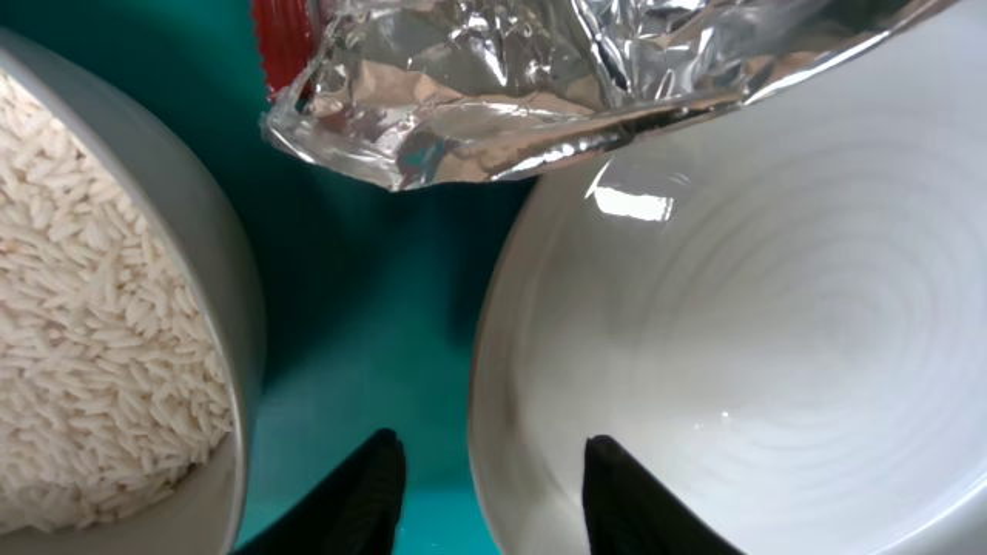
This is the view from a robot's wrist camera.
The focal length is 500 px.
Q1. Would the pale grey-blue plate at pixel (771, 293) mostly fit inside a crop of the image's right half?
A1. yes

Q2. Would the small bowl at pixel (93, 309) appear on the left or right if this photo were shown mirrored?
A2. right

